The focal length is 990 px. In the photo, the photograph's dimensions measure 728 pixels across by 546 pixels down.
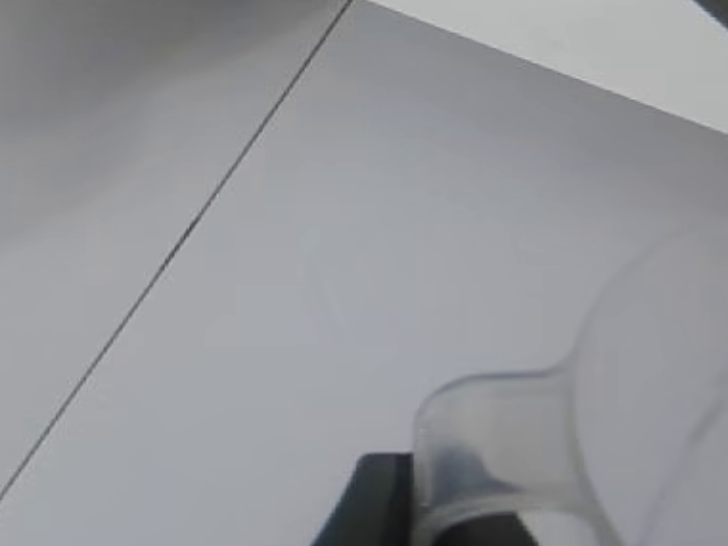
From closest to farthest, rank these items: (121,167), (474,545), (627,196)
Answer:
(474,545)
(627,196)
(121,167)

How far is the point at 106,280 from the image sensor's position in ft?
2.334

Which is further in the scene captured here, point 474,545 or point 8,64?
point 8,64

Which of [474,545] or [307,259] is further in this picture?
[307,259]

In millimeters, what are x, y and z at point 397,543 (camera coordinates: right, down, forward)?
(3, 27, 99)

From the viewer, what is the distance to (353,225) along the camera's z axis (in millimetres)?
637

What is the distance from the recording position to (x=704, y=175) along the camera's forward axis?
20.68 inches

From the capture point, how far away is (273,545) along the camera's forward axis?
586mm

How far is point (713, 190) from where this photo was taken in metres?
0.519

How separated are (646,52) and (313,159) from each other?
30.7cm

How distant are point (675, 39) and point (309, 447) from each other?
0.331 meters

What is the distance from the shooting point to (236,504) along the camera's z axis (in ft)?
1.992

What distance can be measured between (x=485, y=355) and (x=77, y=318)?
0.308 m

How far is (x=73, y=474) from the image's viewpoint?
2.188ft

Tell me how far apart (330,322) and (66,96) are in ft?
1.019

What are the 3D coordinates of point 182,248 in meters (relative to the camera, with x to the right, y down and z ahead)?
(-0.124, -0.017, 0.693)

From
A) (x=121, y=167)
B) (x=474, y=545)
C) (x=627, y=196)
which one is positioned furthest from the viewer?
(x=121, y=167)

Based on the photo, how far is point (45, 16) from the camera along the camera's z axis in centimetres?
81.6

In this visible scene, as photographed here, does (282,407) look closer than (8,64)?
Yes

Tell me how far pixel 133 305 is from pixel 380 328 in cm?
19.1

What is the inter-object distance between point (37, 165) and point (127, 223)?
104 mm

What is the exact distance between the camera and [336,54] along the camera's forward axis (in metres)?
0.687

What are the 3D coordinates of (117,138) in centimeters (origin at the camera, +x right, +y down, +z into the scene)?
(-18.1, -9.9, 74.9)
